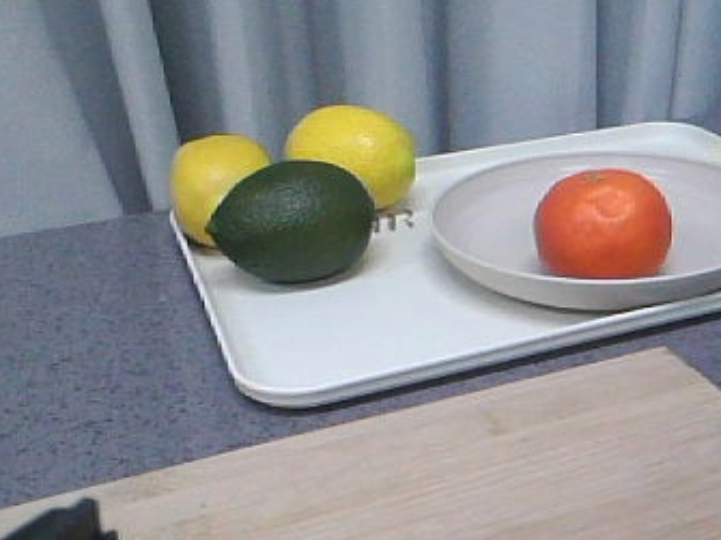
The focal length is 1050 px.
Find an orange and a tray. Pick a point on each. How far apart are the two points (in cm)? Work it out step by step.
Orange: pixel (601, 224), depth ≈ 51.7 cm
Tray: pixel (401, 321), depth ≈ 53.6 cm
Offset across the image ≈ 11.0 cm
Depth offset = 53.6 − 51.7 = 1.9 cm
Total distance = √(offset across the image² + depth offset²) = √(11.0² + 1.9²) = 11.2 cm
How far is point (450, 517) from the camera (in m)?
0.377
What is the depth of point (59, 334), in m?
0.543
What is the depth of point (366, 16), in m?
0.712
